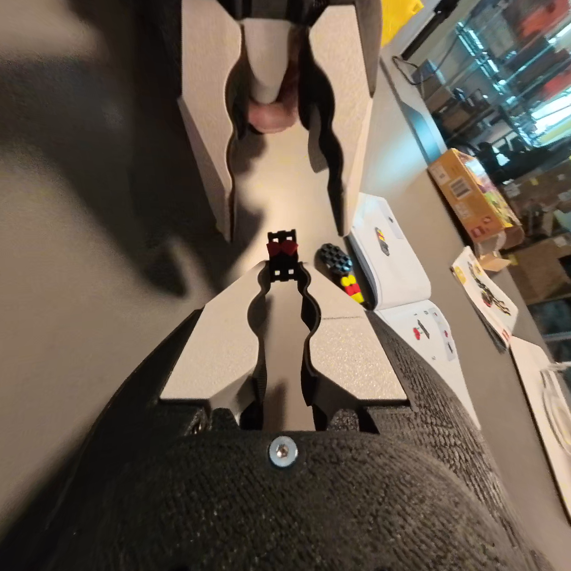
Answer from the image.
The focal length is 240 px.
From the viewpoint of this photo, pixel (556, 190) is 275.6 cm away.
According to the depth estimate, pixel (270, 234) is 13.3 cm from the camera.
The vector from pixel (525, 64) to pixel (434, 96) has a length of 136.7 cm.
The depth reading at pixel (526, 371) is 35.3 cm.
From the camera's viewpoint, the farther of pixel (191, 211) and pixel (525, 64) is pixel (525, 64).
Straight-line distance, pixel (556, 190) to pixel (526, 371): 386.4 cm.
